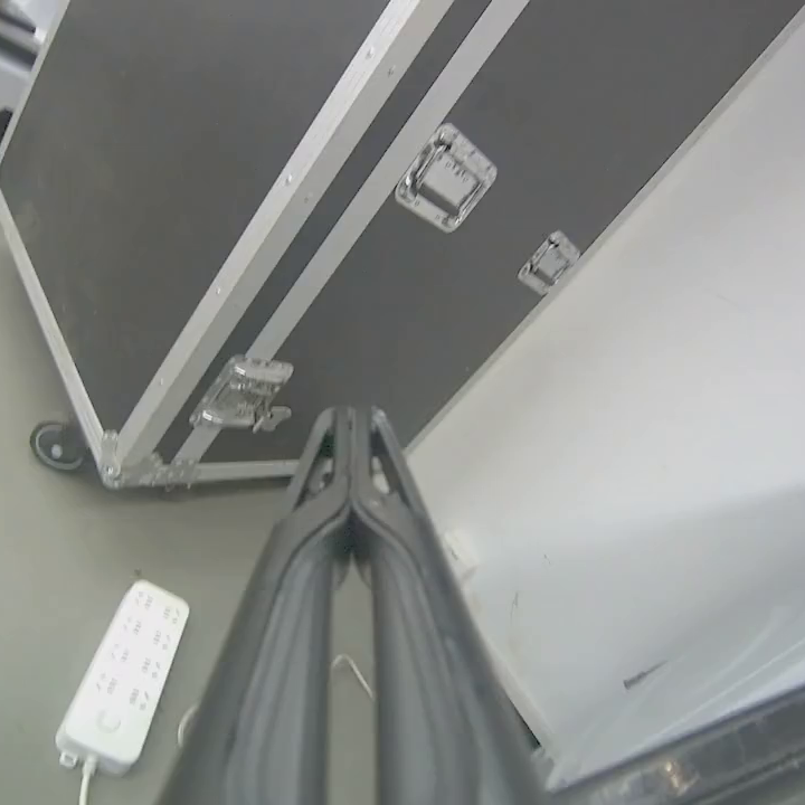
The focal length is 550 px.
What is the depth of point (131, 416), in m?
0.782
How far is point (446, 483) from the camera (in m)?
1.237
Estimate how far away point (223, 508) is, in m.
1.105
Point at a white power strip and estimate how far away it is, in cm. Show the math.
Position in the image: (121, 675)
Opposite edges: (85, 768), (171, 595)
Size in the image = √((171 − 85)² + (768 − 595)²) = 193 px
True size ≈ 25.6 cm
Distance from the camera = focal length × true size ÷ size in the image = 550 × 25.6 ÷ 193 = 73.0 cm
